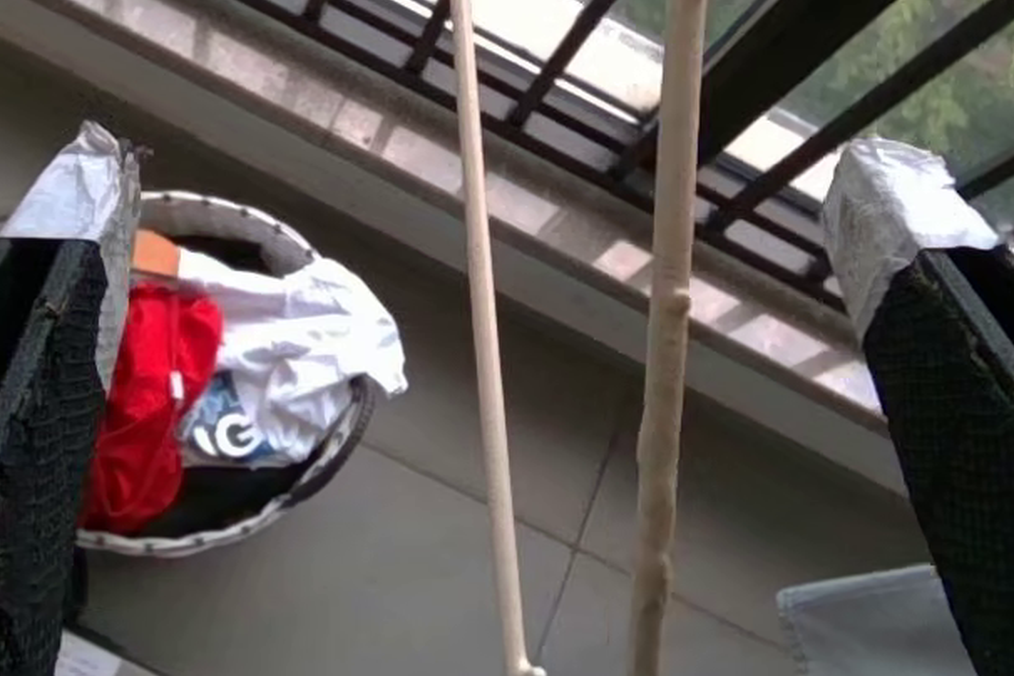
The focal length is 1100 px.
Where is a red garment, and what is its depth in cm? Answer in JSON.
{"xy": [143, 404], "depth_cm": 91.7}
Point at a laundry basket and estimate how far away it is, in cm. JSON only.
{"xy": [186, 546], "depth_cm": 95.5}
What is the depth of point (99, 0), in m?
1.196
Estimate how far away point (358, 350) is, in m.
1.022
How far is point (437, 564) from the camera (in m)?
1.318
